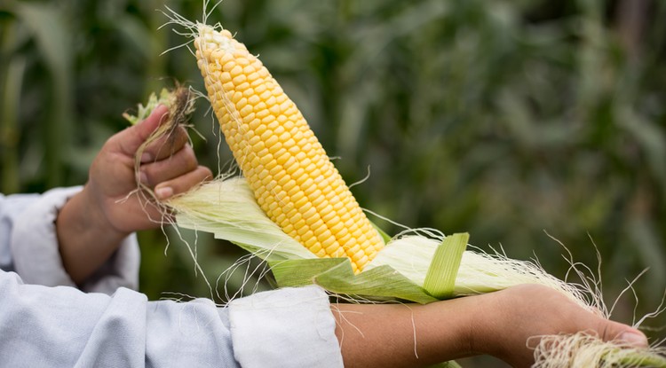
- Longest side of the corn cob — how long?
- about 0.190 metres
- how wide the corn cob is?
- about 0.052 metres
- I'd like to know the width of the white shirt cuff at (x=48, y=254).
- about 0.102 metres
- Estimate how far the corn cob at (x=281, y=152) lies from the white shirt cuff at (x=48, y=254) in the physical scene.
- about 0.219 metres
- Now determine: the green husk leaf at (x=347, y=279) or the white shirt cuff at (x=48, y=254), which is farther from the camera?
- the white shirt cuff
